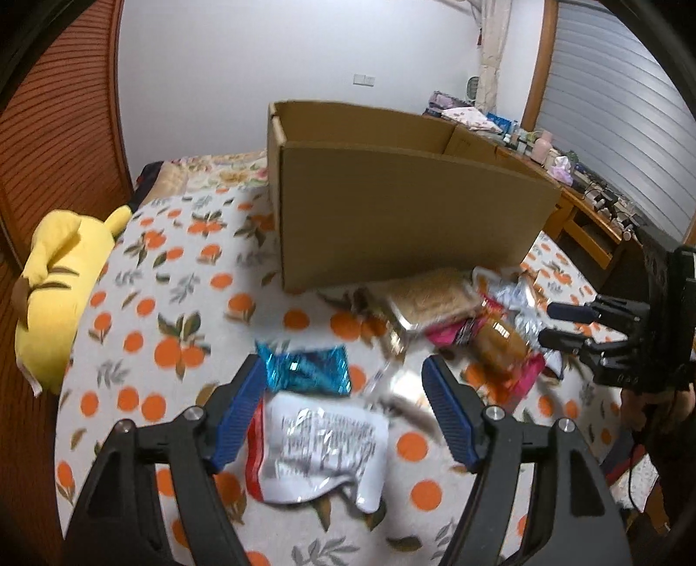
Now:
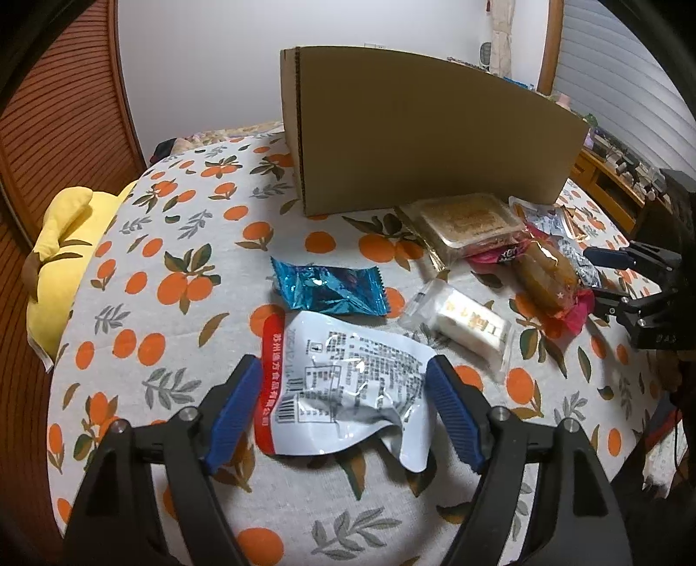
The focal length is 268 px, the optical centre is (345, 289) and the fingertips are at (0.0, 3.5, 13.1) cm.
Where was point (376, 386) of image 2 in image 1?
[336, 453]
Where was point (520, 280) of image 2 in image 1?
[475, 350]
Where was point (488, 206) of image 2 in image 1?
[450, 284]
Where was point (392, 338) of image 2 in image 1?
[351, 411]
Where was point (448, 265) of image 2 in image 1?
[407, 344]
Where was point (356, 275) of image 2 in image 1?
[326, 356]
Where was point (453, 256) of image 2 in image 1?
[412, 336]
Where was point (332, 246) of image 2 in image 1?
[306, 323]
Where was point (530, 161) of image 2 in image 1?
[498, 231]
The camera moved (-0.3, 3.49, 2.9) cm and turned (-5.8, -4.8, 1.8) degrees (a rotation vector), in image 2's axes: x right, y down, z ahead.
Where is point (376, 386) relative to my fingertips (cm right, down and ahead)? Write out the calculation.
Same point in image 1: (336, 453)
Lens distortion: too large to triangulate
Depth ≈ 10.3 cm
Right of the camera ≈ 1.2 cm
Down from the camera ≈ 3.9 cm
Offset = (right, down, depth) - fingertips = (1.2, 3.9, 10.3) - (0.0, 3.5, 13.1) = (1.2, 0.4, -2.8) cm
Is that point where the fingertips would close? maybe
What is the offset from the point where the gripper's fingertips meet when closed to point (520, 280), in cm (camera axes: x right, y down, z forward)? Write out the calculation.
Same point in image 1: (475, 350)
Lens distortion: too large to triangulate
Depth ≈ 16.3 cm
Right of the camera ≈ 12.6 cm
Down from the camera ≈ -0.6 cm
Offset = (right, down, depth) - fingertips = (12.6, -0.6, 16.3) - (0.0, 3.5, 13.1) = (12.6, -4.1, 3.2) cm
Is that point where the fingertips would close? no
